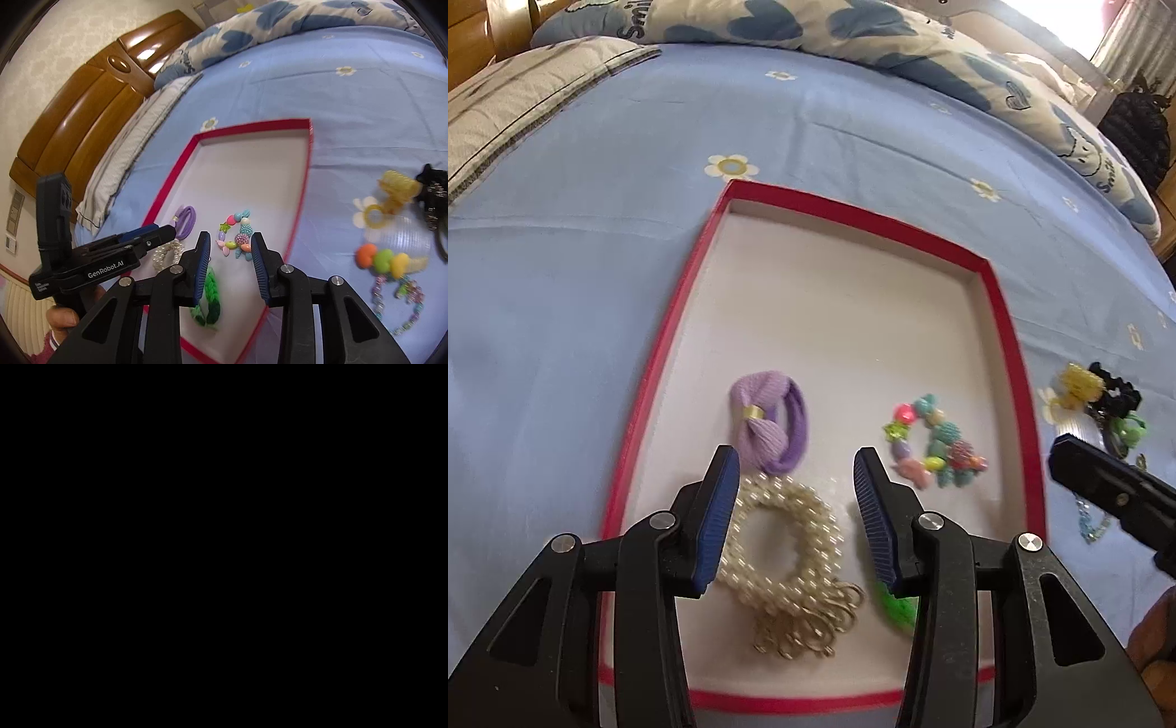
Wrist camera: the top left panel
farther from viewpoint the spot at column 161, row 182 vs the spot at column 375, row 213 = spot at column 161, row 182
depth reading for the spot at column 149, row 195 (inches) = 13.4
depth order the spot at column 284, row 234 vs the spot at column 184, row 141 - farther = spot at column 184, row 141
the spot at column 312, row 219 depth value (inches) = 6.0
the spot at column 152, row 187 camera range (inches) = 13.8
